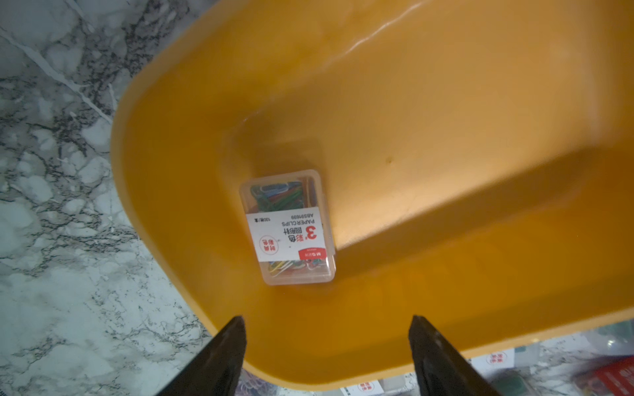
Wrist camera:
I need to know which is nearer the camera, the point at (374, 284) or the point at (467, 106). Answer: the point at (467, 106)
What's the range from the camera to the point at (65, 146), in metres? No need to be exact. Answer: approximately 0.16 m
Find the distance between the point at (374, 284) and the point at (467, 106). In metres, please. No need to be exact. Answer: approximately 0.12 m
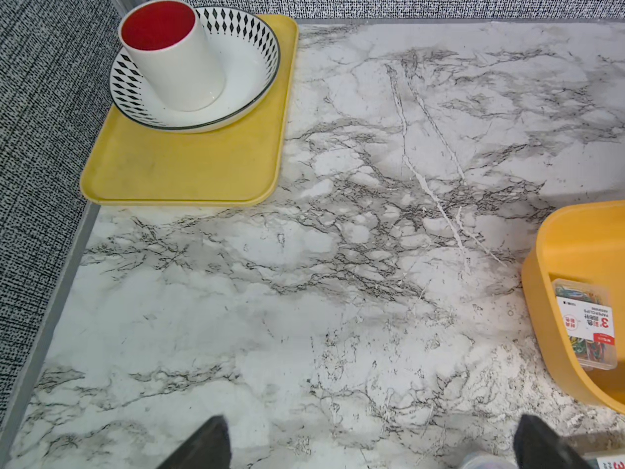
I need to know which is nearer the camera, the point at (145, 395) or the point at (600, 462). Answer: the point at (600, 462)
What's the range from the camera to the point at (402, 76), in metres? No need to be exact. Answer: approximately 0.44 m
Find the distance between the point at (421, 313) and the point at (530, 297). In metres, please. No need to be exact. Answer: approximately 0.10 m
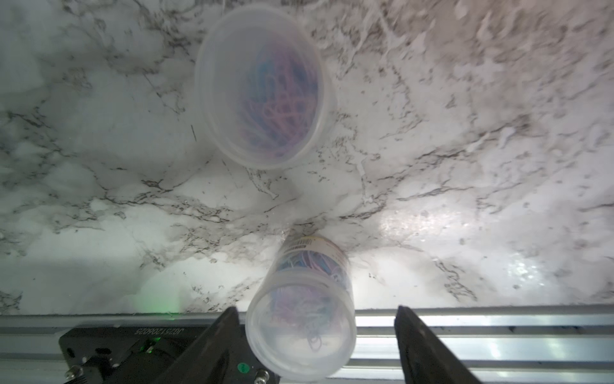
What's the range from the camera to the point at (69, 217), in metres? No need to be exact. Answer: approximately 0.17 m
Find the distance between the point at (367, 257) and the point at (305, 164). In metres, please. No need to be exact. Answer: approximately 0.07 m
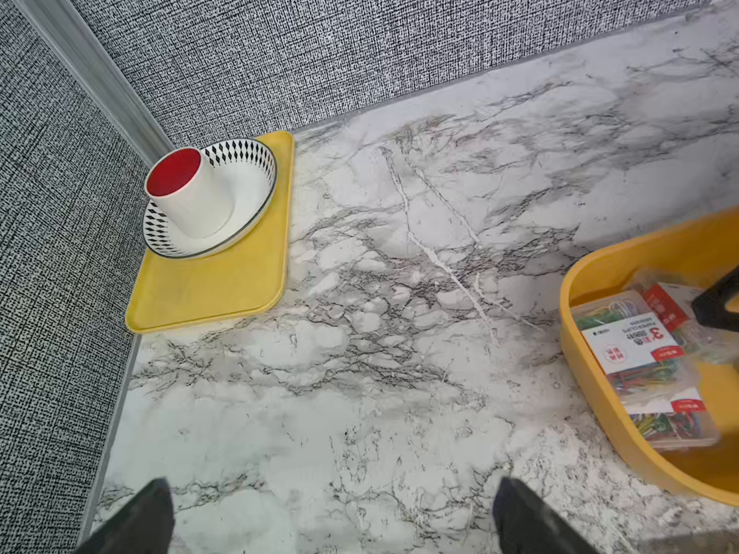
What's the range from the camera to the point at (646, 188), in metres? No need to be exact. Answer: approximately 0.39 m
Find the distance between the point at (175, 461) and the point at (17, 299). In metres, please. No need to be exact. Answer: approximately 0.24 m
